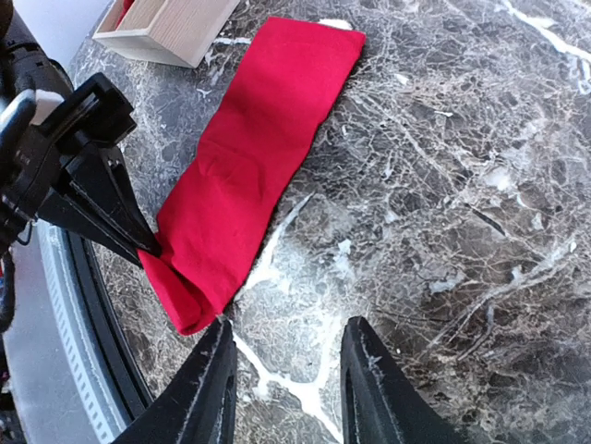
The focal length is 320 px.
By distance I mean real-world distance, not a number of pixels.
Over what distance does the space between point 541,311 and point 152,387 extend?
237 millimetres

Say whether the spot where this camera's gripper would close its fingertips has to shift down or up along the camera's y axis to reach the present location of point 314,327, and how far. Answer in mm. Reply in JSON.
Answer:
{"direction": "down", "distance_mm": 19}

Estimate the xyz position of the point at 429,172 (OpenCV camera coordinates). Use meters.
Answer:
(0.063, -0.022, 0.128)

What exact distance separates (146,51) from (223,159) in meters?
0.15

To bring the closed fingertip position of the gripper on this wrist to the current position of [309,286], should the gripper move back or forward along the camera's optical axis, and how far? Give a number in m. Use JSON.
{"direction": "forward", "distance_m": 0.067}

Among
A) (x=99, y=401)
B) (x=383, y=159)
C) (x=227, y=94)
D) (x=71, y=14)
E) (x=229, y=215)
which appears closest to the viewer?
(x=383, y=159)

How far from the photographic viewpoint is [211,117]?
0.20 meters

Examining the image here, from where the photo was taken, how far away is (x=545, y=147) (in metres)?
0.10

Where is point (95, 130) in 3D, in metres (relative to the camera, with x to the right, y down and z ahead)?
(-0.113, -0.054, 0.159)

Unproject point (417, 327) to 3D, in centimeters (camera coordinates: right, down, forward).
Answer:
(5.5, 4.4, 12.0)

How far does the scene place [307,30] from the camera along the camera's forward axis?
0.17 meters

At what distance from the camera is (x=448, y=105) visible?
127mm

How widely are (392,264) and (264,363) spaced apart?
0.270 feet

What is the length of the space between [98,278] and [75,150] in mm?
163

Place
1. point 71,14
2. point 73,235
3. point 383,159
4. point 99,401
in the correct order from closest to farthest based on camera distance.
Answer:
point 383,159 < point 99,401 < point 73,235 < point 71,14

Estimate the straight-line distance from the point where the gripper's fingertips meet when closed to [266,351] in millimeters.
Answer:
82

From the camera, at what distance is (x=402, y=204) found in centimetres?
13.2

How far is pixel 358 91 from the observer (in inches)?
5.96

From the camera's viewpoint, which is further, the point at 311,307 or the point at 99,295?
the point at 99,295

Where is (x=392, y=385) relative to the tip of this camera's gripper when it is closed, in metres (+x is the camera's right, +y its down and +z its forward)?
(0.018, 0.000, -0.030)

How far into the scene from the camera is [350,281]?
0.14m

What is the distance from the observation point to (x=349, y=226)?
0.469 ft

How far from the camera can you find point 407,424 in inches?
1.61

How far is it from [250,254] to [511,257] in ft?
0.41

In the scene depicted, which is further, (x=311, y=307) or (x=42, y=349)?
(x=42, y=349)

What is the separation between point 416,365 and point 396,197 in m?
0.07
